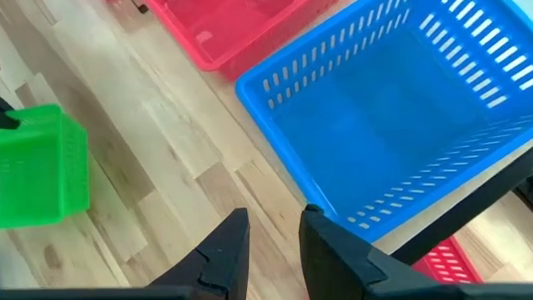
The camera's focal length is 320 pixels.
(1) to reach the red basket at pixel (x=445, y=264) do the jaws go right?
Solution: Yes.
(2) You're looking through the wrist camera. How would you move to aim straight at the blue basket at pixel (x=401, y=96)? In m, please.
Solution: Right: 0.100 metres, then up: 0.022 metres.
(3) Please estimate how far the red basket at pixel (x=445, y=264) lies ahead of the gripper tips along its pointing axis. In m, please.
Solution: ~0.168 metres.
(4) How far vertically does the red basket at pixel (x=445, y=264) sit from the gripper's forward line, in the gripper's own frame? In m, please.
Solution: Down: 0.148 metres.
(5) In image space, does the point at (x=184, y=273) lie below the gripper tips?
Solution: Yes.
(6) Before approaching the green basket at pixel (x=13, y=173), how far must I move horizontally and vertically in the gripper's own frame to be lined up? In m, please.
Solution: Left: 0.298 metres, then down: 0.091 metres.
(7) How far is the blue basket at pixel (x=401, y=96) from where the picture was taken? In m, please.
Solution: ~0.226 metres.
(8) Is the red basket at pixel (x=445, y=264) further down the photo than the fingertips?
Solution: Yes.
